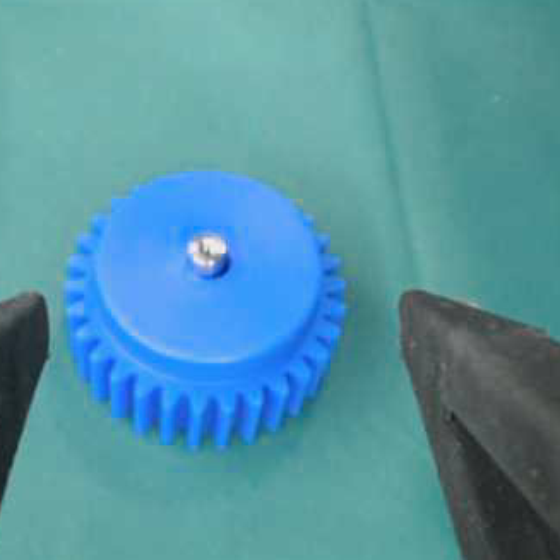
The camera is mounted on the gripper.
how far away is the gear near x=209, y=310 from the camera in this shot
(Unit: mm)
344
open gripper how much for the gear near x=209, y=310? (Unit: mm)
90
